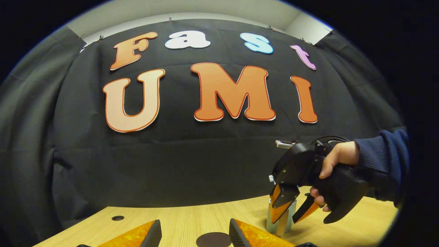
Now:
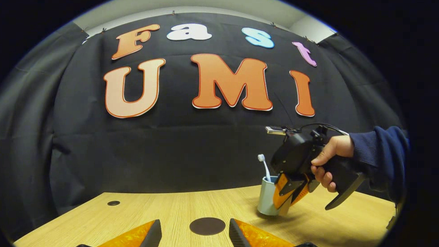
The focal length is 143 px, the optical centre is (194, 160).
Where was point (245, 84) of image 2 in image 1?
[247, 94]
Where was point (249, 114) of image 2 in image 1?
[252, 125]
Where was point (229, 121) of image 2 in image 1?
[233, 134]
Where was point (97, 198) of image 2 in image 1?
[101, 212]
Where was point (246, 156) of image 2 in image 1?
[250, 169]
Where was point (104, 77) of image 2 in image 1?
[104, 89]
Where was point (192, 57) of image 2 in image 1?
[192, 67]
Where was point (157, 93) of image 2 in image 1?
[158, 106]
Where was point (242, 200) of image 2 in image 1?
[248, 212]
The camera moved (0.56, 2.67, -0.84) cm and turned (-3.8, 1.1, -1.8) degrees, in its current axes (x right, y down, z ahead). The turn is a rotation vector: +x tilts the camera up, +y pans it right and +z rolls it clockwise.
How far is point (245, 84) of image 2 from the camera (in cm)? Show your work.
Same point in image 1: (247, 94)
Lens distortion: too large to triangulate
Depth ≈ 54.3 cm
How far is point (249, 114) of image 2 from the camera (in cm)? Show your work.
Same point in image 1: (252, 125)
Lens distortion: too large to triangulate
Depth ≈ 58.5 cm
